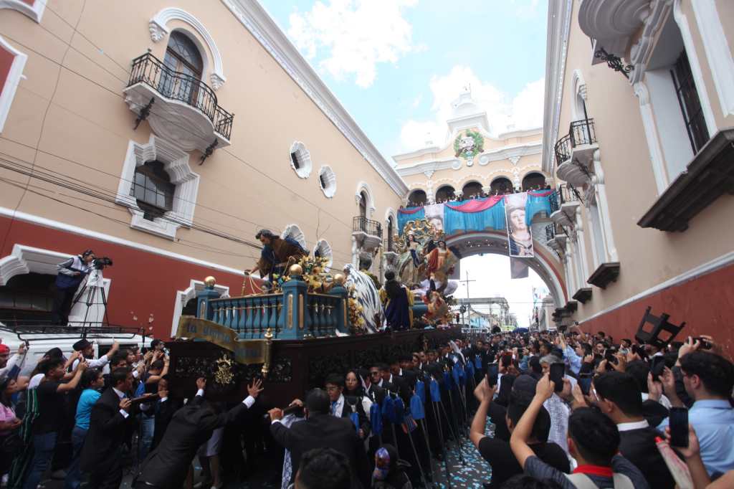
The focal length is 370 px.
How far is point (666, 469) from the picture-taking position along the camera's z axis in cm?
176

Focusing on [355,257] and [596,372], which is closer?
[596,372]

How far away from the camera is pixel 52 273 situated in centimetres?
669

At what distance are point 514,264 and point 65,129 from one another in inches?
873

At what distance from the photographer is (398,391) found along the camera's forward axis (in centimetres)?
390

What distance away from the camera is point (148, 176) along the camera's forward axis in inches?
352

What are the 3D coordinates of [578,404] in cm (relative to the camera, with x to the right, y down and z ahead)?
(135, 102, 236)

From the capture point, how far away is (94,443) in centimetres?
299

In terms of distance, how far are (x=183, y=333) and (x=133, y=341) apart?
10.6 feet

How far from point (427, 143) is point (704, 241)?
75.2 ft

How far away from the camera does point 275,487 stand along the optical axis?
3.78 metres

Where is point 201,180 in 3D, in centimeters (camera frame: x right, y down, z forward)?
(-444, -172, 988)

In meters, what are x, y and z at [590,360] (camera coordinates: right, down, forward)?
(2.69, 1.39, 4.44)

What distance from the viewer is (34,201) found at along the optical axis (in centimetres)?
637

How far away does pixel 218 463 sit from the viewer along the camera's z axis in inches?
149

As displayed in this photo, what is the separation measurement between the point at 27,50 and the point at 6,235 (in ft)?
10.7

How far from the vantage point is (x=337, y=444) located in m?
2.31

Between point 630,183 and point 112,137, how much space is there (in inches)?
408

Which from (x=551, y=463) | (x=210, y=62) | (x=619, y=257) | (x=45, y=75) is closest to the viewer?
(x=551, y=463)

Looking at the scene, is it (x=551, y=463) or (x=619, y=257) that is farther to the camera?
(x=619, y=257)

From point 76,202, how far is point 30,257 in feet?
4.16

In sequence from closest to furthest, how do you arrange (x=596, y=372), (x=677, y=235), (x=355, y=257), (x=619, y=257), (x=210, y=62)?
(x=596, y=372) < (x=677, y=235) < (x=619, y=257) < (x=210, y=62) < (x=355, y=257)

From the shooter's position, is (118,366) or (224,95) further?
(224,95)
